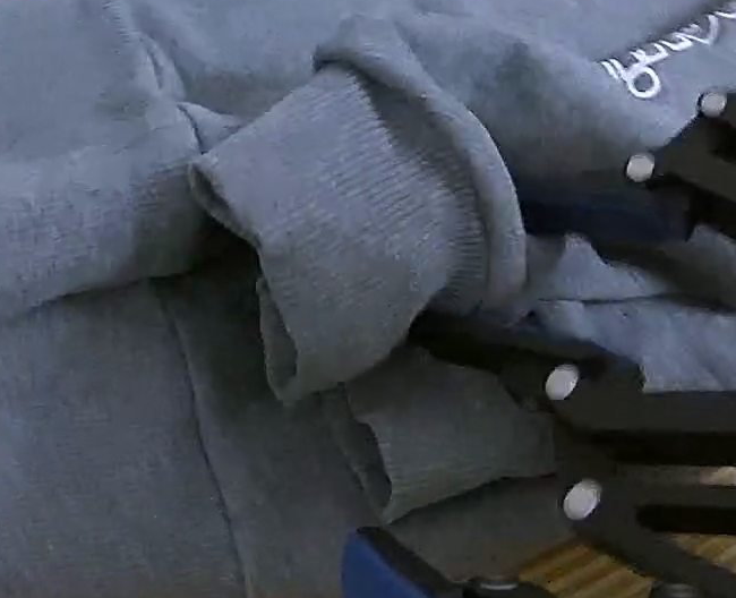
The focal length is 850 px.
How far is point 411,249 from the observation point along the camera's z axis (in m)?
0.178

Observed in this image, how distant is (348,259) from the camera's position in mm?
173

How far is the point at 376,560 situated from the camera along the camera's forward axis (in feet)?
0.391

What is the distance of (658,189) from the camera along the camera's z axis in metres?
0.192

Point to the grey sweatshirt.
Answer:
[112, 437]

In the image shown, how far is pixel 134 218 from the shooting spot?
188 millimetres

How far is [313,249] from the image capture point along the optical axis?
0.171 meters
